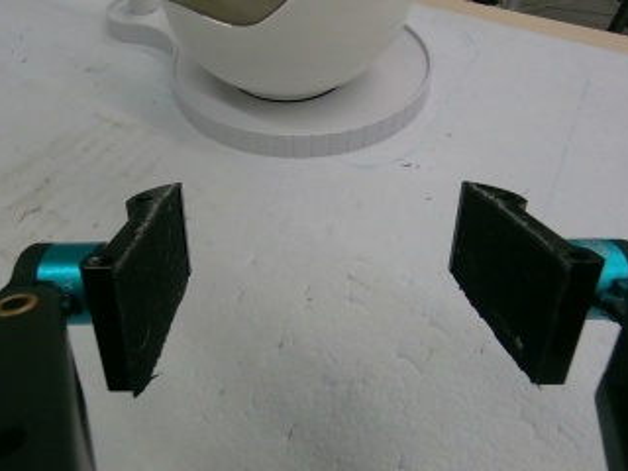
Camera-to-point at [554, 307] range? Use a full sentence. The z-distance from the camera to the point at [554, 307] is 3 inches.
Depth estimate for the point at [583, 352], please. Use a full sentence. The distance between the lens and the point at [583, 352] is 7 inches.
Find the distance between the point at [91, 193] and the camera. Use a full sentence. From the look of it, the point at [91, 193] is 8 inches from the camera.
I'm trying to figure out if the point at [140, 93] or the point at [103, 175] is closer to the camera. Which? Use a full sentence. Weighing the point at [140, 93] against the point at [103, 175] for camera distance, the nearer is the point at [103, 175].
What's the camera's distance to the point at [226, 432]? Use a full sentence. From the look of it, the point at [226, 432] is 6 inches from the camera.
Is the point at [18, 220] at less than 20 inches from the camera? Yes
